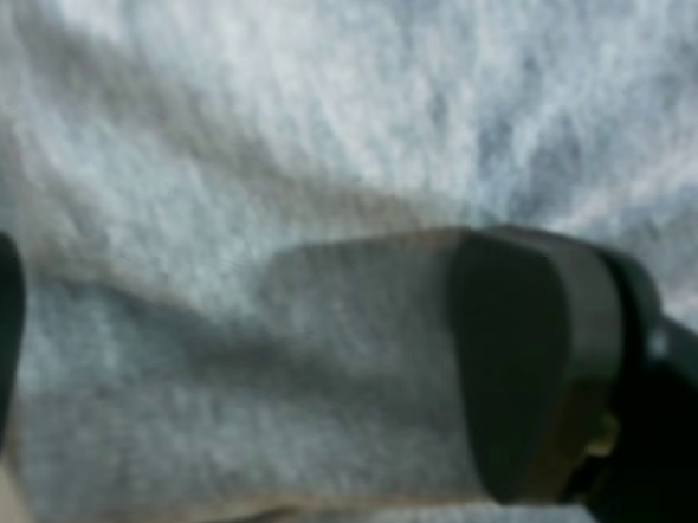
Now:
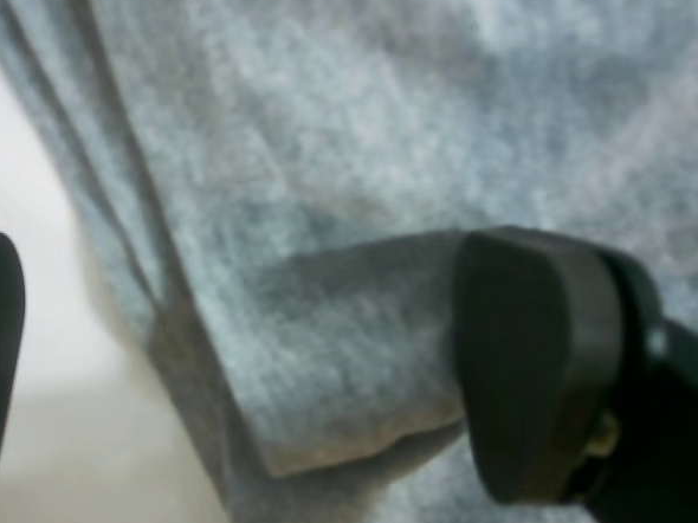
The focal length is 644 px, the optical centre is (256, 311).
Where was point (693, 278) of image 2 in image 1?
hidden
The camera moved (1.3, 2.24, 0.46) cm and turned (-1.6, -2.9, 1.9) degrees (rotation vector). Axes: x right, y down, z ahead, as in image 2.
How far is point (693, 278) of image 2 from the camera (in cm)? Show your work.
In image 1: hidden, so can't triangulate
Depth ≈ 12.9 cm
